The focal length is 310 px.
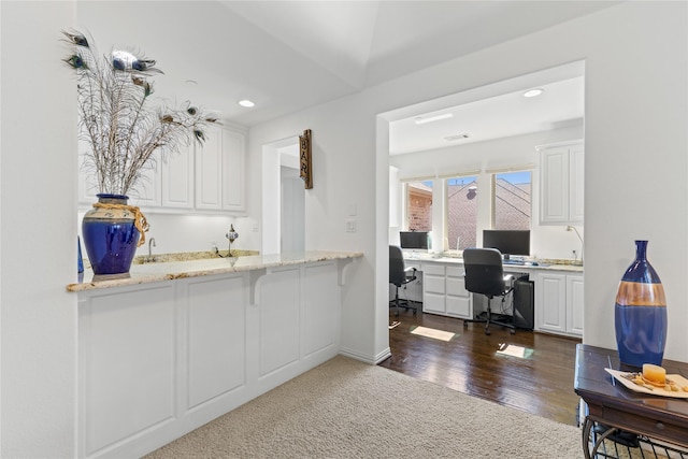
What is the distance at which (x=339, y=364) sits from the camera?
9.32 feet

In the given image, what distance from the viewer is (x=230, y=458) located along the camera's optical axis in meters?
1.68

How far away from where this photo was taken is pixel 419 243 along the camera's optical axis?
5.26m

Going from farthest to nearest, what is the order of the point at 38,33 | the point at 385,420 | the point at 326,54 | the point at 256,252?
1. the point at 256,252
2. the point at 326,54
3. the point at 385,420
4. the point at 38,33

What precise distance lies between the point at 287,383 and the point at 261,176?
2445 millimetres

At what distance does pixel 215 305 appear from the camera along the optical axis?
6.58 feet

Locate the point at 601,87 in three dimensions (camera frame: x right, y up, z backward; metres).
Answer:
(1.51, 0.83, -1.85)

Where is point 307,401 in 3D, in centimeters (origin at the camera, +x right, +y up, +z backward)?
(-25, -121, -222)

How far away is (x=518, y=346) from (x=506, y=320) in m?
0.90

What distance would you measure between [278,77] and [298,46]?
43 cm

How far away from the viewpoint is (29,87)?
1.26m

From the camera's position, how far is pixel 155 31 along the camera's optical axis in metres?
1.99

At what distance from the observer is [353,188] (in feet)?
9.87

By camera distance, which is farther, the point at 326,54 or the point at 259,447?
the point at 326,54

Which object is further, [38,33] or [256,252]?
[256,252]

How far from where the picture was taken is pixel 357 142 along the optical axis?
117 inches

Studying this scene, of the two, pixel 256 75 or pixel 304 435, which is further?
pixel 256 75

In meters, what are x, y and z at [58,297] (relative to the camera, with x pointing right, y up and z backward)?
(-1.20, -0.29, -1.33)

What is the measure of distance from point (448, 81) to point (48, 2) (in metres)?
2.33

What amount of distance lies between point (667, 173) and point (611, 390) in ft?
3.97

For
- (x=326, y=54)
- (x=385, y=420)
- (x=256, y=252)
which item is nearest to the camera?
(x=385, y=420)

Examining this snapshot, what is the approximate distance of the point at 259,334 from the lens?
230 centimetres

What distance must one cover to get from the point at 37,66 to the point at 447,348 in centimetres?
358
